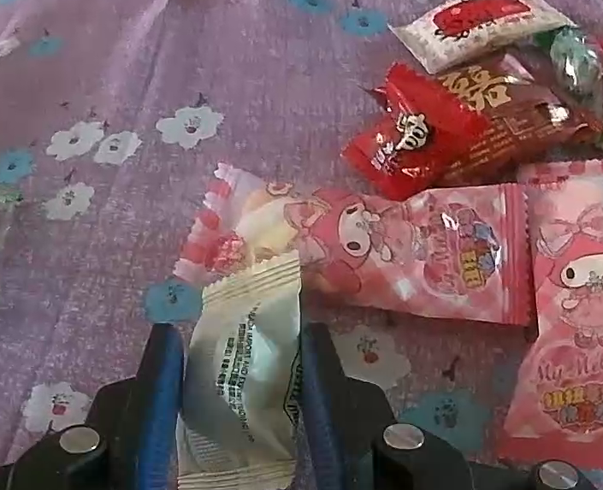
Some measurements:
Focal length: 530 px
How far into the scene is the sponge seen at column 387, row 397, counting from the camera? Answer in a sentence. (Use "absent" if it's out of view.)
absent
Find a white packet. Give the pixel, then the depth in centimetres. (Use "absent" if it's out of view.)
column 241, row 389, 11.4cm
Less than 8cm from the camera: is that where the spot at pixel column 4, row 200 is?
no
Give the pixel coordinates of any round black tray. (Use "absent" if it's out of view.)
absent
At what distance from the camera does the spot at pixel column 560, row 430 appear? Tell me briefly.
About 10.7cm.
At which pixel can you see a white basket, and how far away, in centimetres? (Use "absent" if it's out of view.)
absent
